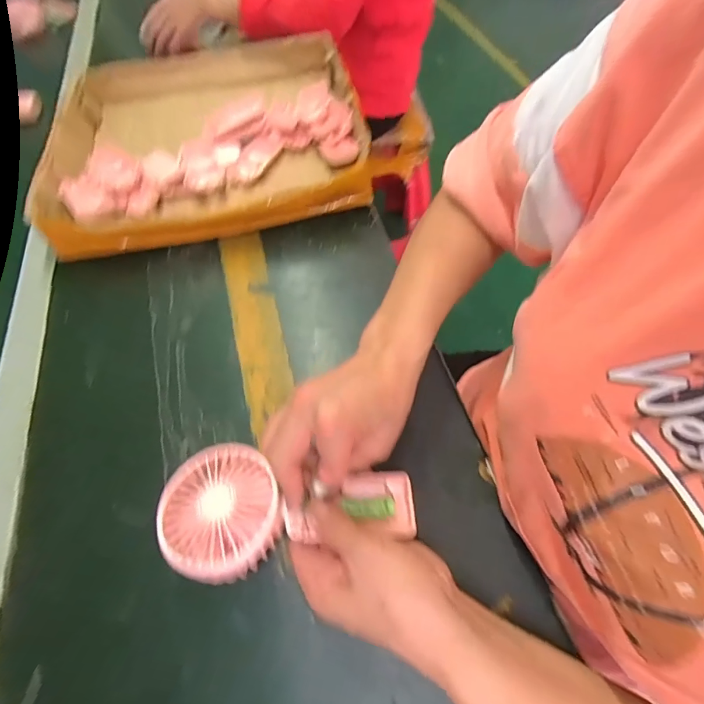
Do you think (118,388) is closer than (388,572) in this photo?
No

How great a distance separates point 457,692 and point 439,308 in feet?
0.80

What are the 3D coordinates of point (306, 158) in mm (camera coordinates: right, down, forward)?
(-66, -279, 567)

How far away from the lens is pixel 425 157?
1014mm

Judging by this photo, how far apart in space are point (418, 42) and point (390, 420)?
0.89m

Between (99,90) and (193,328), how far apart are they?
0.53 meters

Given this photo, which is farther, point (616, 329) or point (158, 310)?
point (158, 310)

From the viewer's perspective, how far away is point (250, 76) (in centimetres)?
67.1

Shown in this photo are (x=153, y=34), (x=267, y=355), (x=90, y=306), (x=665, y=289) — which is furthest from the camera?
(x=153, y=34)

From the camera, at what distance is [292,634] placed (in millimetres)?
284

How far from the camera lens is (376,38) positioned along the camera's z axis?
2.450ft

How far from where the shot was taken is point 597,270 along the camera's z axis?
189 mm

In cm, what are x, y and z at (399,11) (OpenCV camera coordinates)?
(9.4, -67.1, 77.2)

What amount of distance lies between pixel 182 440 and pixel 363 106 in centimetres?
80.8

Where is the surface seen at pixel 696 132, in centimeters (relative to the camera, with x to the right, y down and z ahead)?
(14.0, -9.0, 16.0)

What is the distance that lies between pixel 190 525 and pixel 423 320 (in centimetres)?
22.8

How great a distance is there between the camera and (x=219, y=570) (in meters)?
0.26

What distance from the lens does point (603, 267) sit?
187mm

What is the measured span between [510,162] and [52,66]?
1.52 meters

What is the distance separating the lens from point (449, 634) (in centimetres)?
21.7

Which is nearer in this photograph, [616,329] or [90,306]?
[616,329]

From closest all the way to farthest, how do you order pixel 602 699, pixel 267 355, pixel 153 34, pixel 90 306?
1. pixel 602 699
2. pixel 267 355
3. pixel 90 306
4. pixel 153 34

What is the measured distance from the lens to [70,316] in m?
0.45
